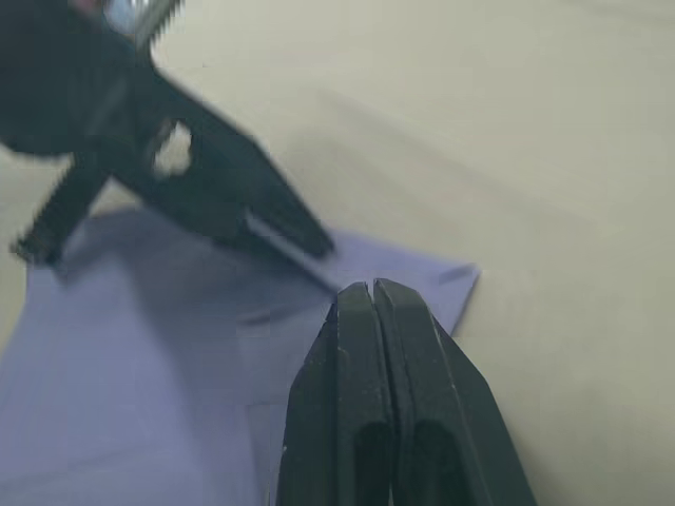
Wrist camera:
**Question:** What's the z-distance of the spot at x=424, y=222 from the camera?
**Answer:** I'd estimate 5.5in.

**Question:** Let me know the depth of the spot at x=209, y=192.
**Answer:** Looks like 4.7in.

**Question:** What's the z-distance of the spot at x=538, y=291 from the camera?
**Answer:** The depth is 4.5in.

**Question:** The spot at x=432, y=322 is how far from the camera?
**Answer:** The camera is 2.9in from the spot at x=432, y=322.

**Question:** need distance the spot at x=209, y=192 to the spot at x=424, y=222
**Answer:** Around 2.7in, point to point.

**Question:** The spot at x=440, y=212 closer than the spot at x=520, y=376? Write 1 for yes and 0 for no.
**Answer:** 0

